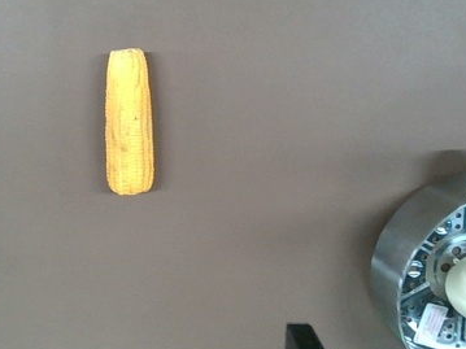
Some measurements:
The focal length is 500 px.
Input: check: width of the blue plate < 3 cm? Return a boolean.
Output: This photo doesn't show any blue plate.
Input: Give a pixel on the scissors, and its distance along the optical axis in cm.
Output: I don't see the scissors anywhere in the frame.
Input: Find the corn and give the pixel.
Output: (x=127, y=138)
